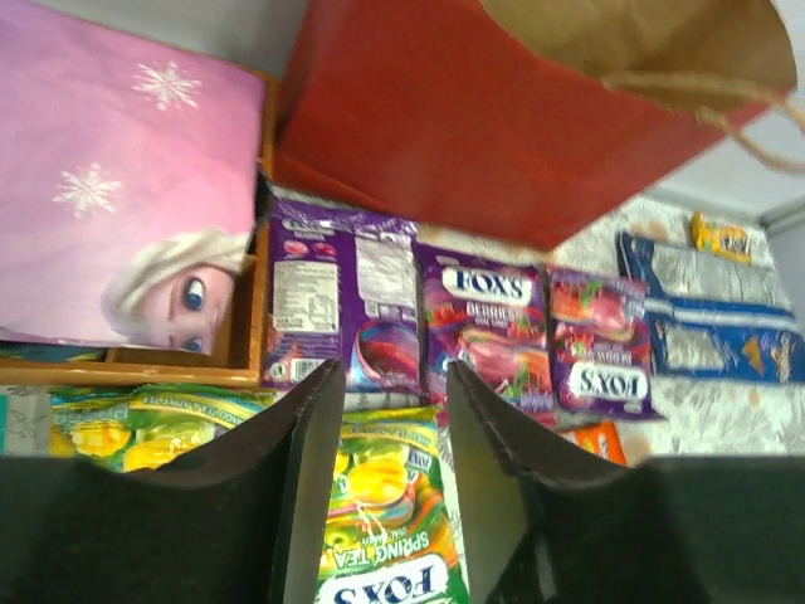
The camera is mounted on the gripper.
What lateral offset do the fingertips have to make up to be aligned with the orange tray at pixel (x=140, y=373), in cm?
Measured left/right from the fingertips, the orange tray at pixel (x=140, y=373) sits 16 cm left.

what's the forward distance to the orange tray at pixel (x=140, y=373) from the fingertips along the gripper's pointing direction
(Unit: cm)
In the gripper's forward direction, the gap from the tips to the orange tray at pixel (x=140, y=373) measures 8 cm.

